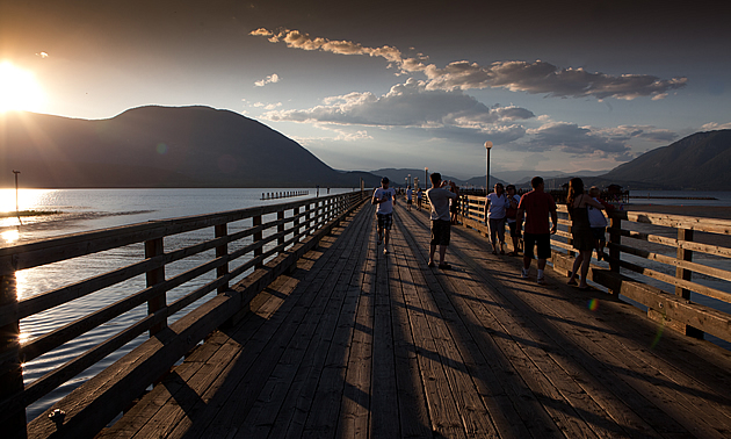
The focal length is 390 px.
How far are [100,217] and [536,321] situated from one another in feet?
189

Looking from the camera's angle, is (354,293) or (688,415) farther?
(354,293)

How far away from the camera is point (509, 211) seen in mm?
9766

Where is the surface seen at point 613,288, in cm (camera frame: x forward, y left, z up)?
(587, -370, -103)

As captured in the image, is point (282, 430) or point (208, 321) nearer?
point (282, 430)

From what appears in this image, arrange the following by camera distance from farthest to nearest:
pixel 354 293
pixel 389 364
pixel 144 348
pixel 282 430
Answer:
pixel 354 293 > pixel 389 364 > pixel 144 348 > pixel 282 430

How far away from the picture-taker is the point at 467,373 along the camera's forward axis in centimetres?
334

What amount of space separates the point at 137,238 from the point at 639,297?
582 cm

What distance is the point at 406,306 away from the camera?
5395 mm

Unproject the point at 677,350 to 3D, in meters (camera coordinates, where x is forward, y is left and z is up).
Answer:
(3.87, -3.06, -1.28)

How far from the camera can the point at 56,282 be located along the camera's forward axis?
48.4 feet

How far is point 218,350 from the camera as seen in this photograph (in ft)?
12.5

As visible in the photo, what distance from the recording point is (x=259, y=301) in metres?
5.54

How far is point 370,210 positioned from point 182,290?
17880 mm

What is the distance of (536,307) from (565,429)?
9.88 ft

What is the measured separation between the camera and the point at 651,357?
371 cm

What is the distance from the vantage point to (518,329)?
448 centimetres

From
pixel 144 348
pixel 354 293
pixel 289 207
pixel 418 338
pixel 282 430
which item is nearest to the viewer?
pixel 282 430

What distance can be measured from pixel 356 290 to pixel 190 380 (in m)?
3.30

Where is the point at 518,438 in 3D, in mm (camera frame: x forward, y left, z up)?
(2432, -943, -1352)

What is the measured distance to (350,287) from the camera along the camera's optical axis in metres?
6.43

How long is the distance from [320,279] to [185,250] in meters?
3.53
